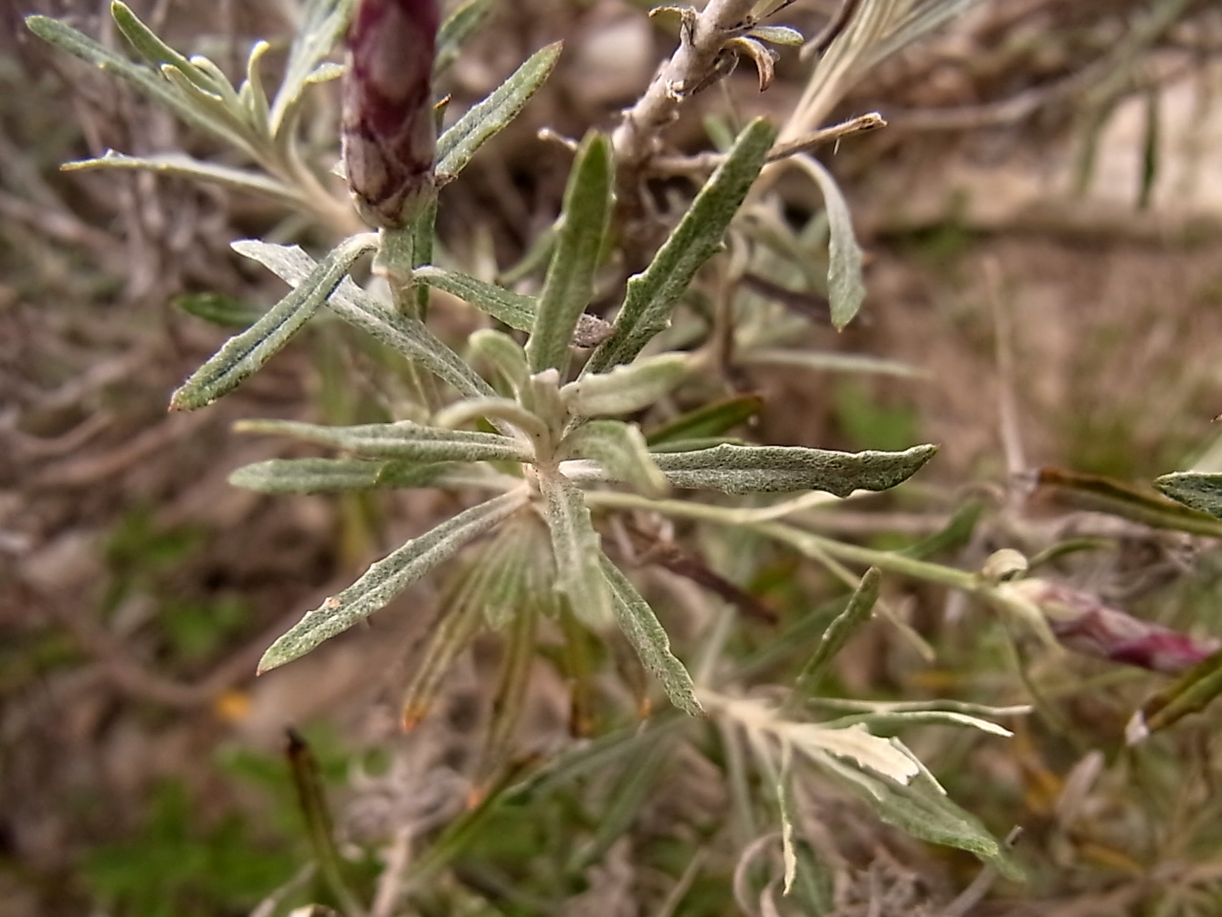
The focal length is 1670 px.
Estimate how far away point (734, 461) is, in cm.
10.3
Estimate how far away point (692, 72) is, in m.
0.11
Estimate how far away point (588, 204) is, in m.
0.09
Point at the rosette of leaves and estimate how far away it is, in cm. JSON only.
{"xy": [542, 415], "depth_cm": 10.0}
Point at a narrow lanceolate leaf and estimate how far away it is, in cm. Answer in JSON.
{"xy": [398, 440], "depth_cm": 9.6}
